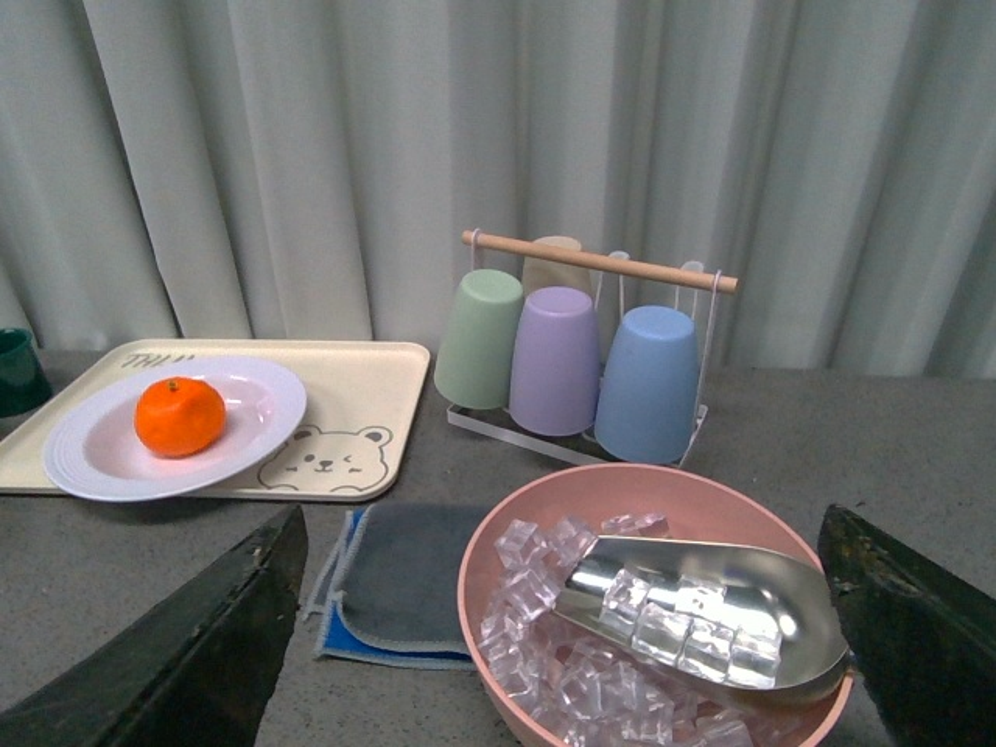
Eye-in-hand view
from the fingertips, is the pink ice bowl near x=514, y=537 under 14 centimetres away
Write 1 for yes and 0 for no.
0
